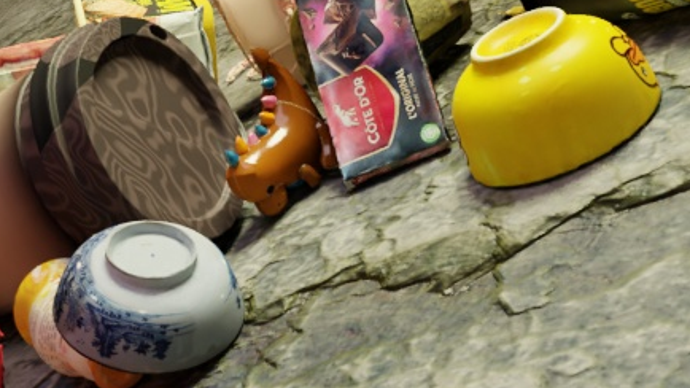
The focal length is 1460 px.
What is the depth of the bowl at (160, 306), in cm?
84.0
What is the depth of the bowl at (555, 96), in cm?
83.5
